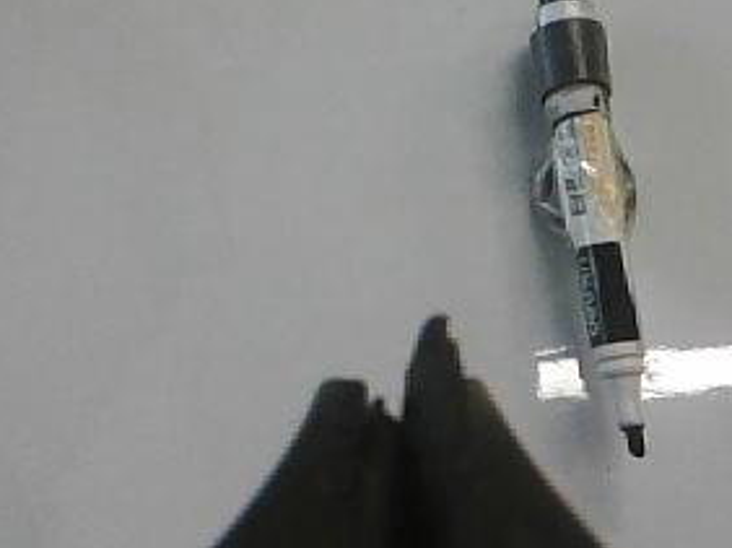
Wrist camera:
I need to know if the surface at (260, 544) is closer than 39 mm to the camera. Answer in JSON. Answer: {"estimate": false}
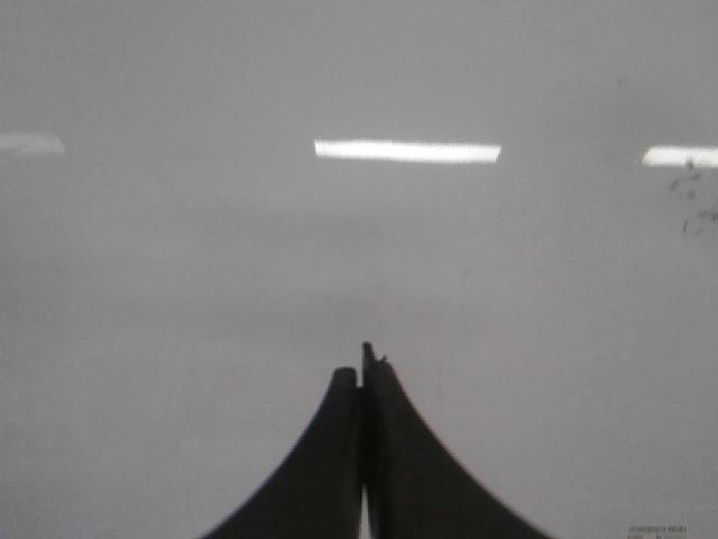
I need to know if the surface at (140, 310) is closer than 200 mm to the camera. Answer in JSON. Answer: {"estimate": false}
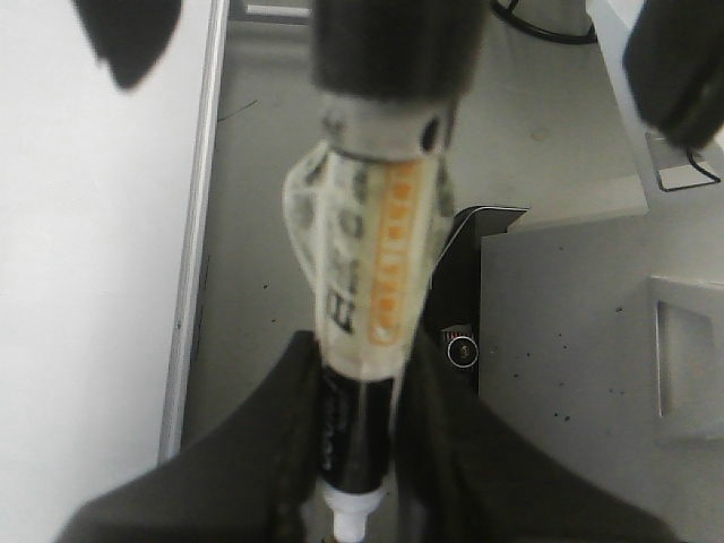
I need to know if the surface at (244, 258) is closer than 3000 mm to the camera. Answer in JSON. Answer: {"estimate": true}
